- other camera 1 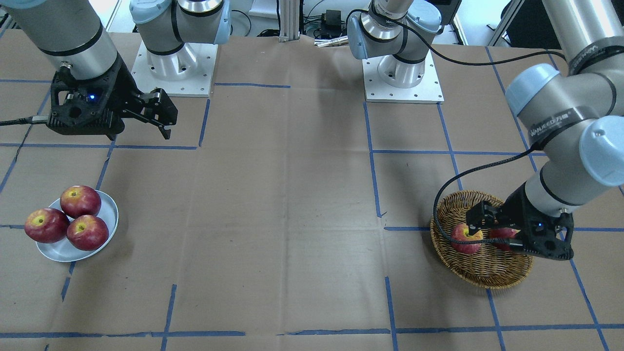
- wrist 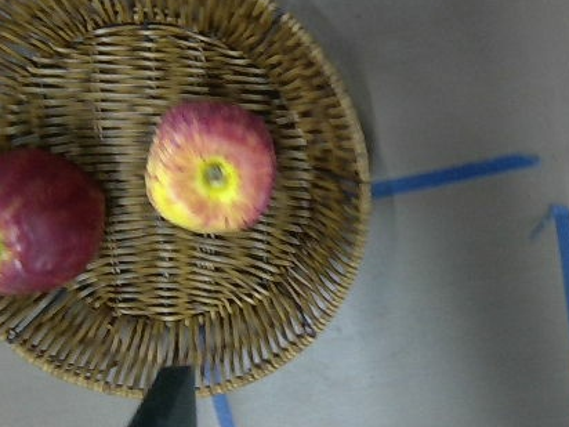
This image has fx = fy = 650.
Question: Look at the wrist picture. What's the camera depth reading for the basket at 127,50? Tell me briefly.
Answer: Looks like 0.375 m.

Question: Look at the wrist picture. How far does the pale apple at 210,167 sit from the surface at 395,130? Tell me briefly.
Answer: The distance is about 0.120 m.

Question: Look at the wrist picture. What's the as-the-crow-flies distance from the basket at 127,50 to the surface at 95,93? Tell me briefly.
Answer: Around 0.032 m, point to point.

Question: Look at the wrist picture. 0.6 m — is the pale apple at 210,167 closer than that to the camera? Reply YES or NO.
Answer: YES

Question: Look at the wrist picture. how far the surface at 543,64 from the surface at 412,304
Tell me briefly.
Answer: It's about 0.171 m.

